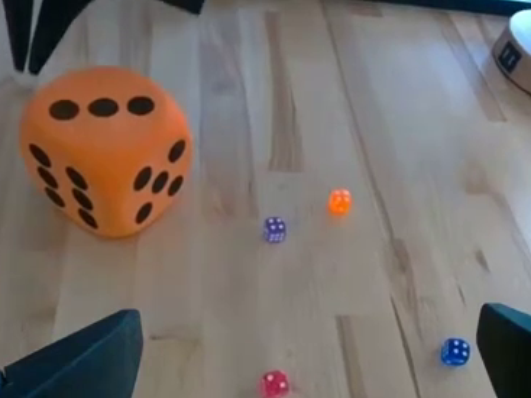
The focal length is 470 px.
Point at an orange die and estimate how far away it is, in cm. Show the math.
Position in the image: (103, 133)
Opposite edges: (43, 89), (171, 203)
Apparent size = √((171 − 43)² + (203 − 89)²) = 171 px
True size ≈ 10.4 cm
Depth = focal length × true size ÷ apparent size = 470 × 10.4 ÷ 171 = 28.6 cm
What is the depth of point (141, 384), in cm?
27.3
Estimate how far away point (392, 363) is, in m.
0.306
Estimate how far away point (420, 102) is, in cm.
46.8
